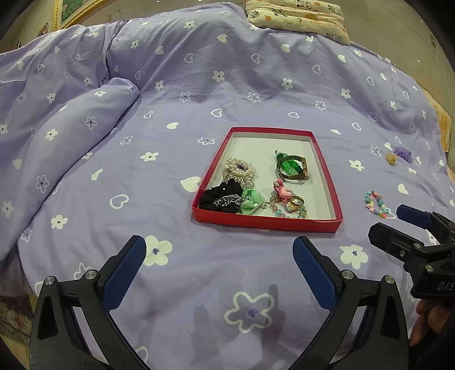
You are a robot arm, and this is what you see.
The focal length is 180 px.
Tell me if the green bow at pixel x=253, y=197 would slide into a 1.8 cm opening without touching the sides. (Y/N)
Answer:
N
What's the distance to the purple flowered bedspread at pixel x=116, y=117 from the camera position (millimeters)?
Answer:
524 mm
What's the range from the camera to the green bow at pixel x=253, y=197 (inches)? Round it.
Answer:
10 in
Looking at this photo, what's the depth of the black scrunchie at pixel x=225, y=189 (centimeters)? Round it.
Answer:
28 cm
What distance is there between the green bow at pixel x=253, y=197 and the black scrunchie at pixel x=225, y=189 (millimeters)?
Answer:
47 mm
